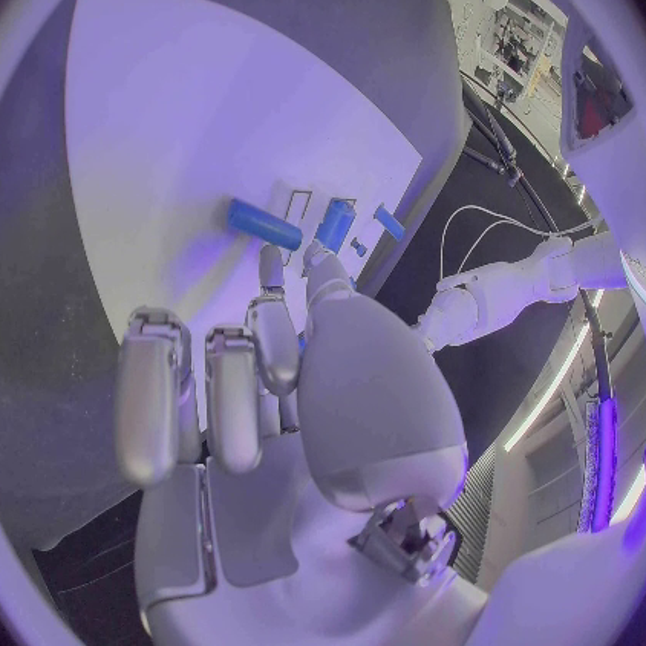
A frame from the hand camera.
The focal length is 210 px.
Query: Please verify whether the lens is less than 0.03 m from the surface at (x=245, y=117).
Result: no
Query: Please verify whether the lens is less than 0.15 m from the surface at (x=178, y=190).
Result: yes
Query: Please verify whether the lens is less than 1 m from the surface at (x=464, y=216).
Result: yes
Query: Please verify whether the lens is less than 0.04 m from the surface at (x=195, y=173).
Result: no
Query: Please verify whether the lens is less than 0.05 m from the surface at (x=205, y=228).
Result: no
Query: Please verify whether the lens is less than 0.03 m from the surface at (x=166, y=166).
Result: no
